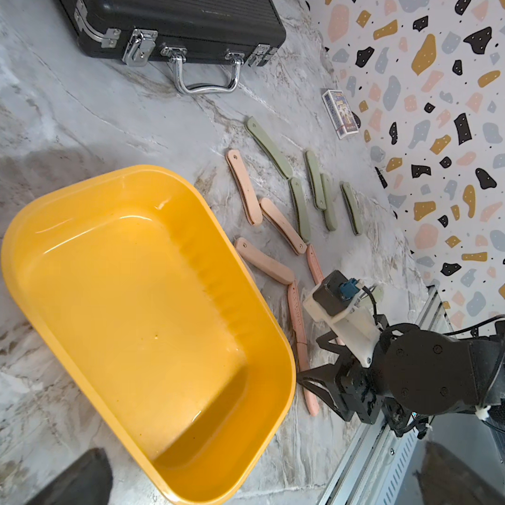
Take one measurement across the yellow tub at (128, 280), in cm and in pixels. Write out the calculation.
True span: about 24.0 cm
Edge pixels: (63, 188), (261, 453)
Apparent span = sqrt((261 - 63)^2 + (453 - 188)^2) = 331 px
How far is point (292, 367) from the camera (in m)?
0.312
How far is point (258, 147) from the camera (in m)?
0.457
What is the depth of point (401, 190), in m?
0.743
